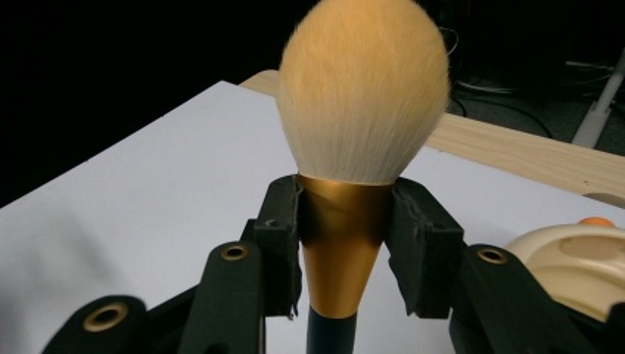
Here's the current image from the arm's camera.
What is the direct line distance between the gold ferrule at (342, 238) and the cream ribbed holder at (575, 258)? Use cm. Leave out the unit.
15.0
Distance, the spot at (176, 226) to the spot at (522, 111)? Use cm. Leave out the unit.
155.9
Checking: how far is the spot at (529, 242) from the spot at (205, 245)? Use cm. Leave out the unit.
25.8
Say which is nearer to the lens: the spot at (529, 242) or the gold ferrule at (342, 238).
gold ferrule at (342, 238)
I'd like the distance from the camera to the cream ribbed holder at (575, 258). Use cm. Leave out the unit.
16.3
